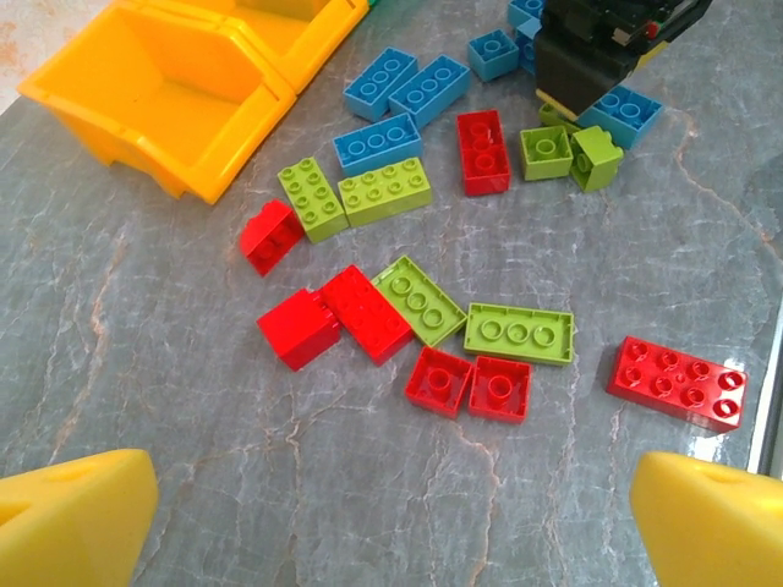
To guide a person at the camera from the small red lego located at 270,235 to the long red lego located at 689,388, do I say go right or left? Right.
To stop the small red lego located at 270,235 from being pushed sideways into the long red lego located at 689,388, which side of the small red lego located at 270,235 should a stopper go on, right or left, as the camera sees it? Right.
